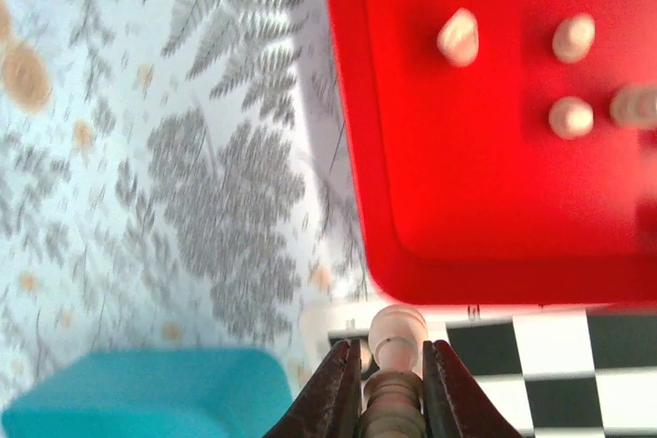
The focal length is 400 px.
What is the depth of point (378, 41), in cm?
19.3
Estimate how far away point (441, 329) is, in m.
0.23
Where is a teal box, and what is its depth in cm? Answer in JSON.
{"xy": [181, 392], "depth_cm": 22.7}
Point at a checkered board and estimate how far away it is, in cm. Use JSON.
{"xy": [584, 374], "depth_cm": 21.3}
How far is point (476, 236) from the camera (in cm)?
20.6
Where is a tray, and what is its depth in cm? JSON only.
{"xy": [516, 216], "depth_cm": 19.8}
